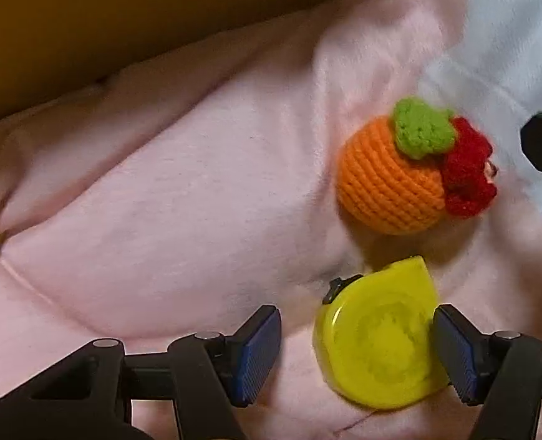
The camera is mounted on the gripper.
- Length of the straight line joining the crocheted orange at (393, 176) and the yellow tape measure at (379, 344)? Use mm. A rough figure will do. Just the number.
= 54
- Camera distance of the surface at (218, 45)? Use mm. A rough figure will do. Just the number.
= 190
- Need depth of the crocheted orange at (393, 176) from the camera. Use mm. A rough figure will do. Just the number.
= 141
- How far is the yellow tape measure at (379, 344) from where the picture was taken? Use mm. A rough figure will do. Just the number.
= 142
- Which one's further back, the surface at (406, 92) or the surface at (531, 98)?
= surface at (406, 92)
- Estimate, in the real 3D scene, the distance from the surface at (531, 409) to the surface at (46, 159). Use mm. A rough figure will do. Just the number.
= 180
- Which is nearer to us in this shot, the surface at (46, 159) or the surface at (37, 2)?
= surface at (37, 2)
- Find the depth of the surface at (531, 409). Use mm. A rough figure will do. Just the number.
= 63
